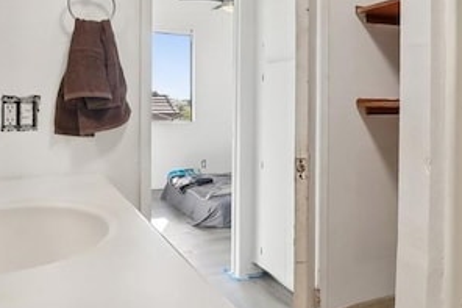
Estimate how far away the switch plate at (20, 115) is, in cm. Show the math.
Edges: (0, 112), (39, 112)
True span ≈ 13.1 cm
Span in the image = 39 - 0 = 39 px
Focal length ≈ 450 px
Distance from the camera = focal length × true span / span in the image = 450 × 13.1 / 39 = 151.2 cm
